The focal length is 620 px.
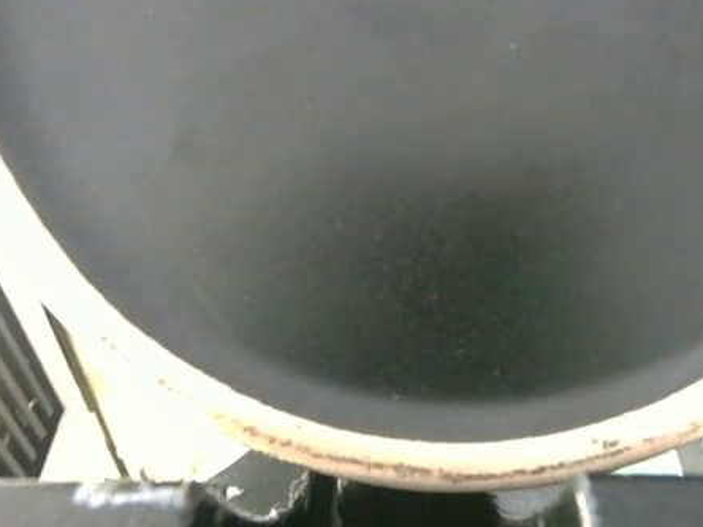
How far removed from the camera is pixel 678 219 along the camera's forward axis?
0.059 meters

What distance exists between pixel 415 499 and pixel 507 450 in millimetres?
21

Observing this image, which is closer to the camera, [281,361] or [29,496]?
[29,496]

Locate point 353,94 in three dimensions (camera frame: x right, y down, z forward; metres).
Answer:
(0.000, -0.016, 0.061)

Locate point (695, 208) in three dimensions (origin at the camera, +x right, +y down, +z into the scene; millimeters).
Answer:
(34, -6, 59)

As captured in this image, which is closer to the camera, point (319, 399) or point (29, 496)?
point (29, 496)

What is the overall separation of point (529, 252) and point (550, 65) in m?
0.019

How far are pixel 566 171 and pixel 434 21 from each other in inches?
0.78

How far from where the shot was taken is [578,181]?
0.060 meters

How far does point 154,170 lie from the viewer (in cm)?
6.2

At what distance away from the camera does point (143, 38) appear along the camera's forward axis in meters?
0.063

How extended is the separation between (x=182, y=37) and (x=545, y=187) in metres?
0.038

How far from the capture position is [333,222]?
61 mm

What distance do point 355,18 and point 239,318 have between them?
3.2 centimetres

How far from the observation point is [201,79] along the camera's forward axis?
0.062m

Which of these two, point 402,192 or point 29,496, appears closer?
point 29,496

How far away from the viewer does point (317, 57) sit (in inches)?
2.42

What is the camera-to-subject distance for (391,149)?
0.198ft

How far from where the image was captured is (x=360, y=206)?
0.061 metres

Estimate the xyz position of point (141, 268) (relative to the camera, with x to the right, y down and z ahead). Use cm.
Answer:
(-2.0, 0.1, 6.2)
